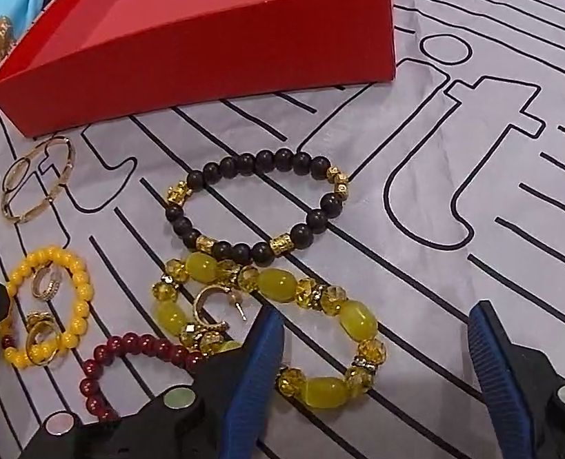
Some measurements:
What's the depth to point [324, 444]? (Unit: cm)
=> 12.1 centimetres
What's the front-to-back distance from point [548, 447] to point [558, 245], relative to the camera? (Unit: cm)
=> 7.0 centimetres
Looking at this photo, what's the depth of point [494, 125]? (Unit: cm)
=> 15.8 centimetres
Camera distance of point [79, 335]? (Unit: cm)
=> 16.6 centimetres
